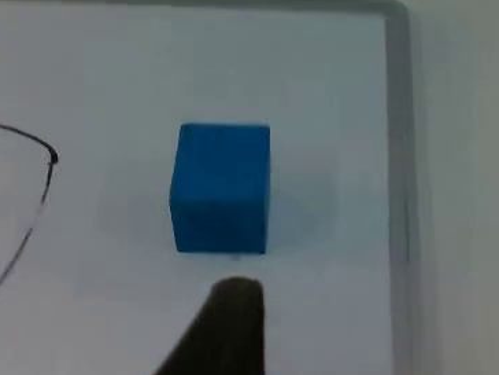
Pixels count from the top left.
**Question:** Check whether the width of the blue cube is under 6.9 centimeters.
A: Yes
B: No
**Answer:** A

